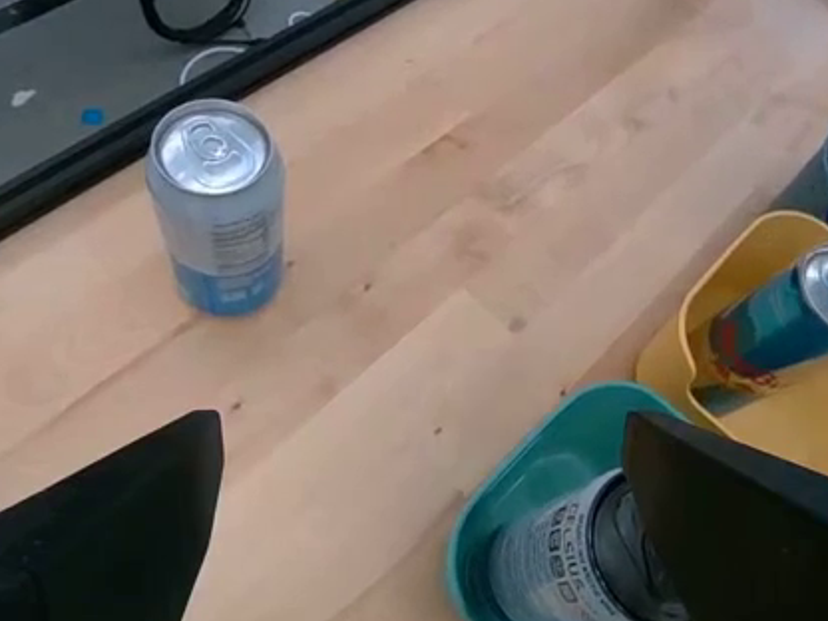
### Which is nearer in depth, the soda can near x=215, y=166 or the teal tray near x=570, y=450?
soda can

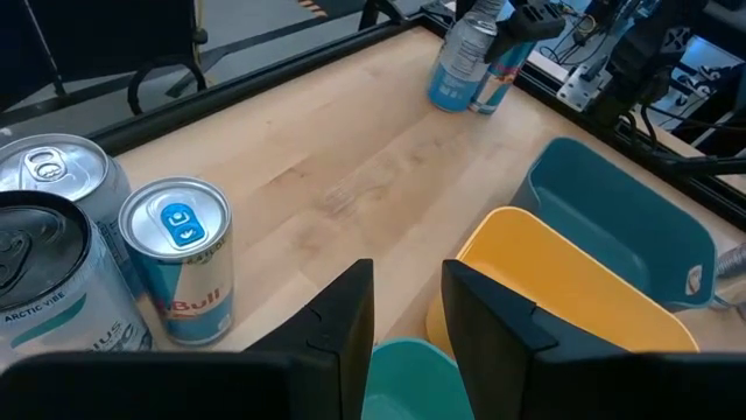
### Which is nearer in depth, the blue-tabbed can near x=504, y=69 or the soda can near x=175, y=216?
soda can

